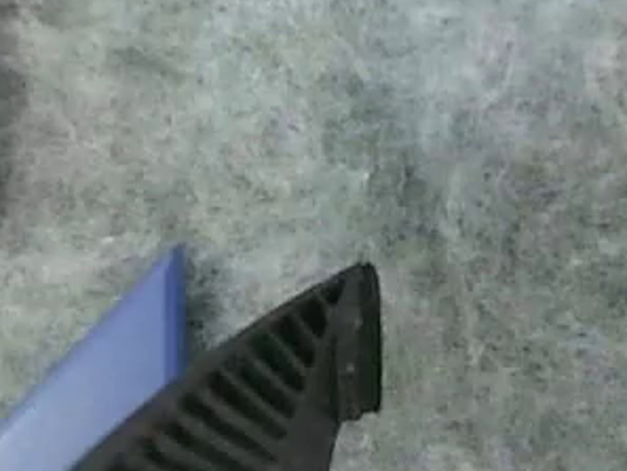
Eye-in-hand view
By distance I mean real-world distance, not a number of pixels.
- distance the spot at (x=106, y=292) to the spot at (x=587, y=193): 7.0 cm
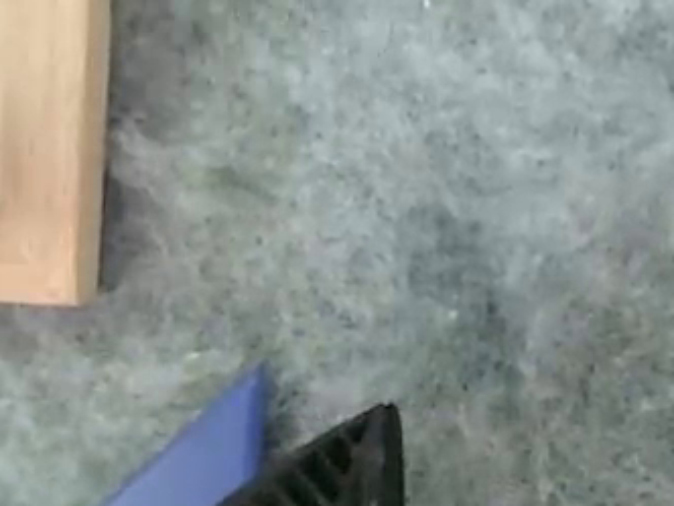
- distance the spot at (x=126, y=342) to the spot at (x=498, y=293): 5.4 cm
